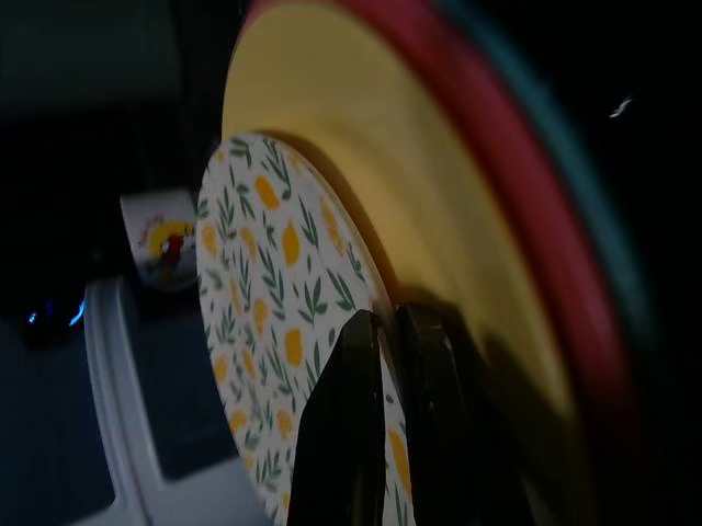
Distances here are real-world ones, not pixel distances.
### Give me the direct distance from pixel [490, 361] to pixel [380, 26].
about 64 millimetres

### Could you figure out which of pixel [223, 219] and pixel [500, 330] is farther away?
pixel [223, 219]

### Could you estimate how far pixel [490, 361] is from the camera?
about 81 millimetres

